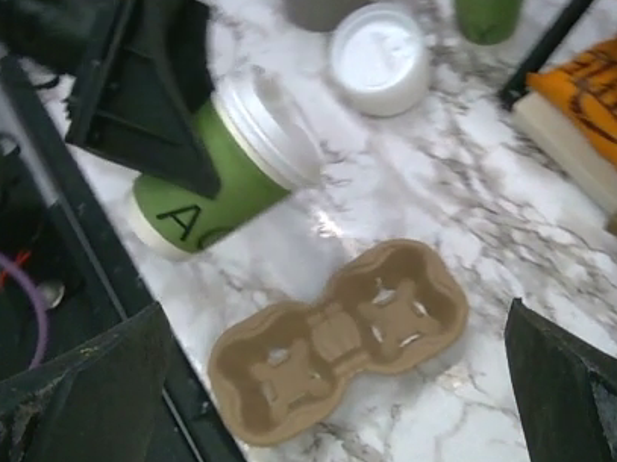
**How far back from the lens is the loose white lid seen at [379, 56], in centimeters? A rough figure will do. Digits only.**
58

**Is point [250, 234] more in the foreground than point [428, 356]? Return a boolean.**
false

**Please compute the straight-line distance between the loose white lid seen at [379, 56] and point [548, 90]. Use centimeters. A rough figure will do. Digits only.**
16

